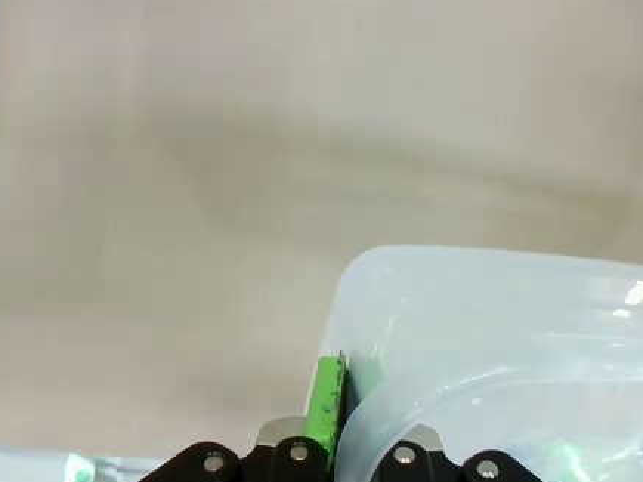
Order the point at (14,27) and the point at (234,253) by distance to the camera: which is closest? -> the point at (14,27)
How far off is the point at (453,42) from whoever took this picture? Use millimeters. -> 326 mm
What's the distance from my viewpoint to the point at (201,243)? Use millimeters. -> 346 mm
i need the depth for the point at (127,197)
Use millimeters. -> 324 mm
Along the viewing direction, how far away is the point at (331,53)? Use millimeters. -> 316 mm
